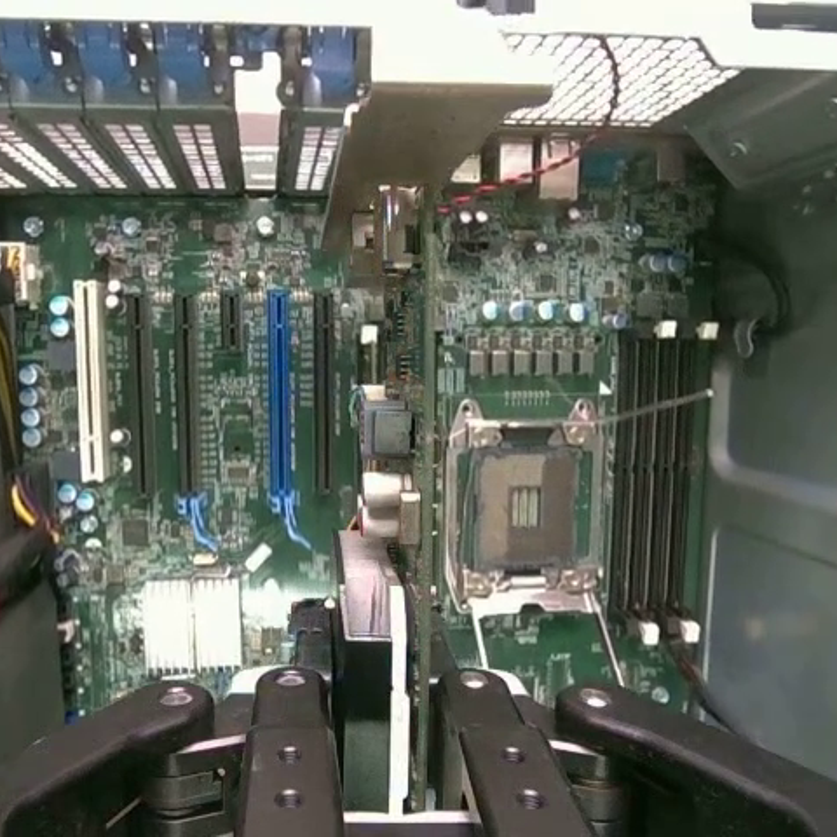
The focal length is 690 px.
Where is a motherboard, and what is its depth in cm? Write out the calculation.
Location: (222, 391)
Endpoints: (24, 435), (704, 427)
Size in the image = √((704 − 24)² + (435 − 427)²) = 680 px
True size ≈ 31.6 cm
Depth = focal length × true size ÷ size in the image = 690 × 31.6 ÷ 680 = 32.1 cm
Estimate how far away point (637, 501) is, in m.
0.33
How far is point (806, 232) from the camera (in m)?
0.27
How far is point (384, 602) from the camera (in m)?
0.12
